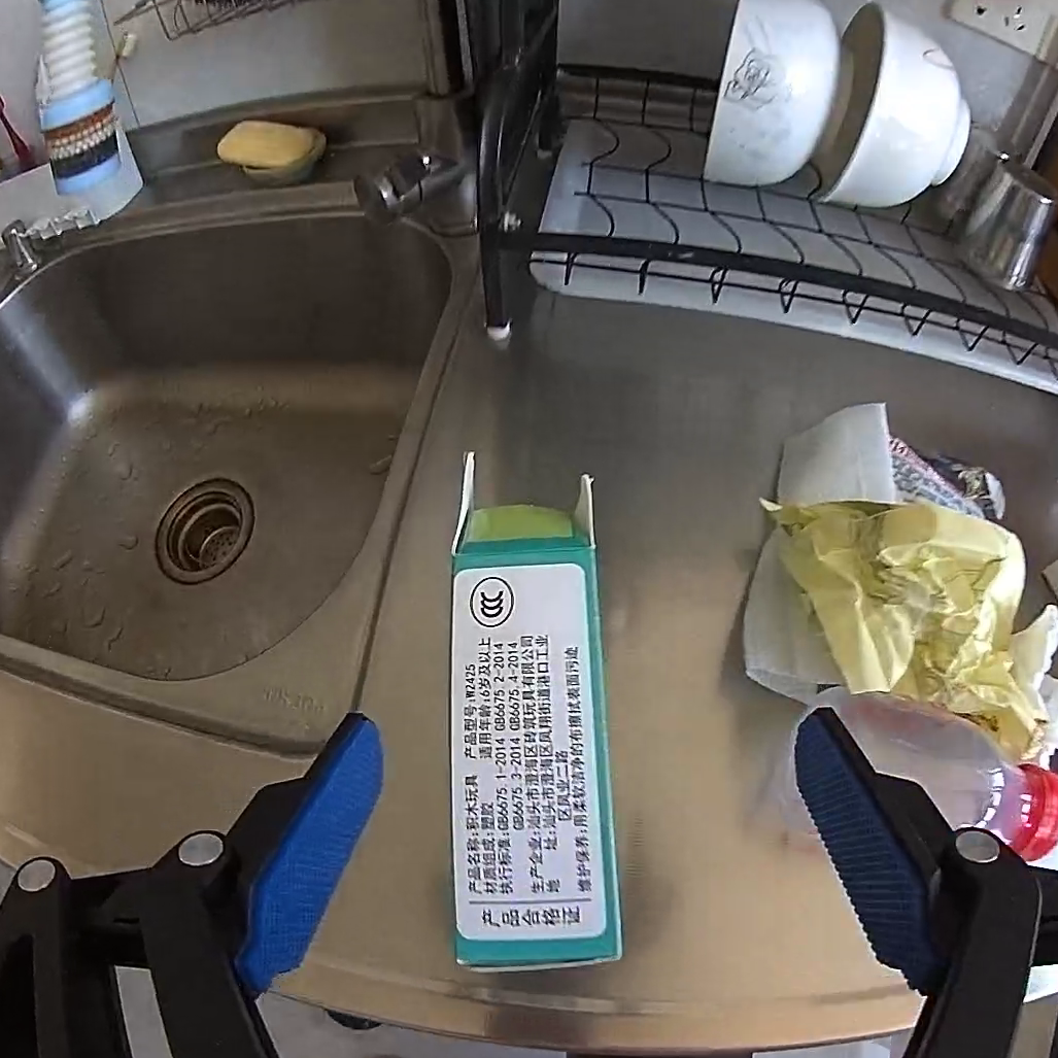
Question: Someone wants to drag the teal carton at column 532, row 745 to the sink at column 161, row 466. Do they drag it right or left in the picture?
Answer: left

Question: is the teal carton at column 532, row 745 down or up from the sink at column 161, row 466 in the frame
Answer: down

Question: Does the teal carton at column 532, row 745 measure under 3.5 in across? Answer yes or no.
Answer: yes

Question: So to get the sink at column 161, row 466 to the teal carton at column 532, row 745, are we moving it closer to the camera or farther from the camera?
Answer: closer

